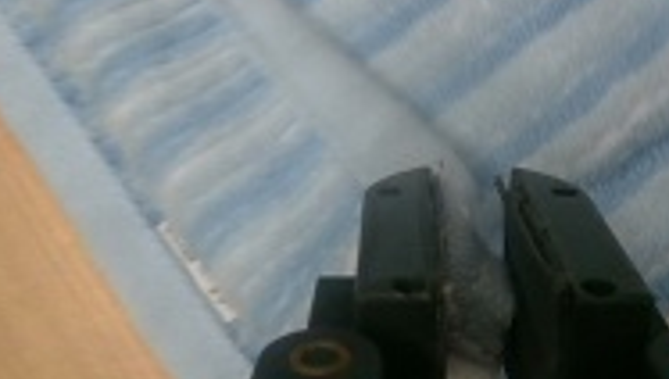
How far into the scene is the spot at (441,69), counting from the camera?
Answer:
6.1 in
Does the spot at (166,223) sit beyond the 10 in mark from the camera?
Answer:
no
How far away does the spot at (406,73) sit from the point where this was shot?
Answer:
6.2 in
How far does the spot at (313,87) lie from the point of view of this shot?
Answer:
6.4 in
